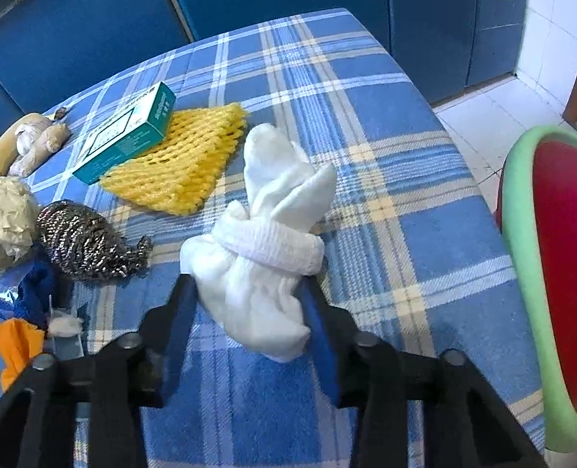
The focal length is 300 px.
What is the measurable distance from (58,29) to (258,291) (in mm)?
573

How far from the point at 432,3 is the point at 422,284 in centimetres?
82.4

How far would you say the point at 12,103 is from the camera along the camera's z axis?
36.5 cm

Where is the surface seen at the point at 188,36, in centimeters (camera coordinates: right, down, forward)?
(-17.8, -36.9, 45.5)

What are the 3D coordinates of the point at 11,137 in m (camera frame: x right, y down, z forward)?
(-0.364, -0.120, 0.259)

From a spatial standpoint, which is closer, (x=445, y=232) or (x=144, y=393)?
(x=144, y=393)

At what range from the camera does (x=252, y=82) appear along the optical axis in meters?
0.22

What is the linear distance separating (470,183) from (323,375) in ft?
0.41

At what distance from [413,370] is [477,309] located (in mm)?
59

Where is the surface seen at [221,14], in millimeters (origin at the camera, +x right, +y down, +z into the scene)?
(-112, -405, 440)

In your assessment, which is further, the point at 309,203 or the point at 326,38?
the point at 326,38

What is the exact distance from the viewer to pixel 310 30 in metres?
0.26

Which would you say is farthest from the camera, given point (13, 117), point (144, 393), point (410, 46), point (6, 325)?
point (410, 46)

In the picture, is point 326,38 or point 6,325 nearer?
point 6,325

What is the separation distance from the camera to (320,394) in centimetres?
10.9

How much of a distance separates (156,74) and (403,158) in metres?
0.27

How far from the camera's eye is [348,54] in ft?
0.72

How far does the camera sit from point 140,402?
0.06 meters

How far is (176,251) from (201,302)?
0.157ft

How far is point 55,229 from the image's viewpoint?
130mm

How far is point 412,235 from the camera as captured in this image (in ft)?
0.44

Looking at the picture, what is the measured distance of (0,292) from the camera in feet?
0.36

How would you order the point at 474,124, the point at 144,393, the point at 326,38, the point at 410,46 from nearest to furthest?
the point at 144,393 → the point at 326,38 → the point at 410,46 → the point at 474,124
